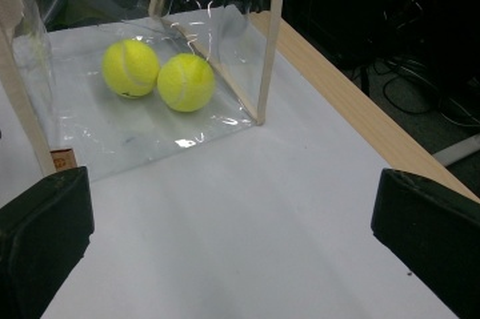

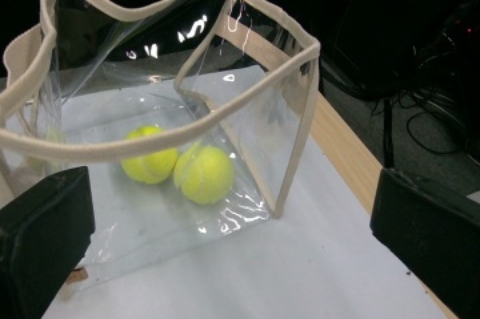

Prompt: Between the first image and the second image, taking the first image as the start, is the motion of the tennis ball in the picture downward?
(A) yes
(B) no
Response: A

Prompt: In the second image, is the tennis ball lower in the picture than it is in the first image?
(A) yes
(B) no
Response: A

